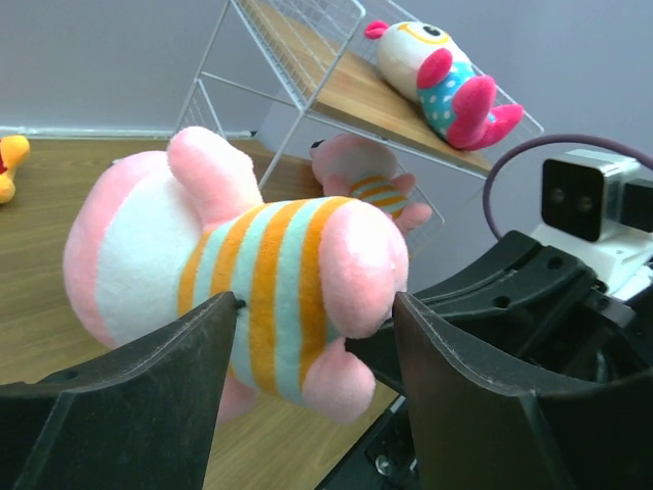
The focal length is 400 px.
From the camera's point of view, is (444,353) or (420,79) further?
(420,79)

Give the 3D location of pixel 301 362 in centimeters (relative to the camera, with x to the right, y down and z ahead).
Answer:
(-1.1, 4.6, 16.4)

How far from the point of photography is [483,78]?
37.6cm

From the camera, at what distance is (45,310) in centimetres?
49.4

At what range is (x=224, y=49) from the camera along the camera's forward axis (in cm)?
81.2

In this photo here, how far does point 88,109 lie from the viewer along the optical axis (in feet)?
2.319

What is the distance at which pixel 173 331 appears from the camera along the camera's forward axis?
103mm

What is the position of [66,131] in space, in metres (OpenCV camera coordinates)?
(-0.465, -0.211, 0.701)

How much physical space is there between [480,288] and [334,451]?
486mm

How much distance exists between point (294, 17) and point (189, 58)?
0.423 meters

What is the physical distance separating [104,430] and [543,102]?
2.581 feet

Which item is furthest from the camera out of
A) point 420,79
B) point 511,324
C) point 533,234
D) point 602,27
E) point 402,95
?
point 602,27

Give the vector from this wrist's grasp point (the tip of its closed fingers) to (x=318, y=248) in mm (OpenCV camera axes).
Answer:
(3, -19, 1)

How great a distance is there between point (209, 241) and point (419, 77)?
0.334 meters

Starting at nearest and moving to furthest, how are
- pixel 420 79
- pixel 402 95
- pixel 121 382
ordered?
pixel 121 382, pixel 420 79, pixel 402 95

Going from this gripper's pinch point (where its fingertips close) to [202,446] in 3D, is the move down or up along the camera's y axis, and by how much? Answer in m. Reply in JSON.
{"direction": "down", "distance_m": 0.036}

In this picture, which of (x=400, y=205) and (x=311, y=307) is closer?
(x=311, y=307)

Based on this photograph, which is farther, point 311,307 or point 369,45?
point 369,45

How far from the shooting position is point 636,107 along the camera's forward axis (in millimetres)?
605

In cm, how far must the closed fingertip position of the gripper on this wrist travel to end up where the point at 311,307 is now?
0.6

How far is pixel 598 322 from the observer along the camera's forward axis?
0.183m

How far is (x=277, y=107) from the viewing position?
1.045 m

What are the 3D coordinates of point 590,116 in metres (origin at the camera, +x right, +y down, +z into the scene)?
(0.425, -0.217, 0.643)

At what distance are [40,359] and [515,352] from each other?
50.6cm

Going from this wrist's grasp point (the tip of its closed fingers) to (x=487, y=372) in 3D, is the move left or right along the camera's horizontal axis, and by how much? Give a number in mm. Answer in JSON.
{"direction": "right", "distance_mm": 36}

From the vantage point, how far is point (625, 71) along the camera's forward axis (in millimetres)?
598

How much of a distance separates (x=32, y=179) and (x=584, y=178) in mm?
714
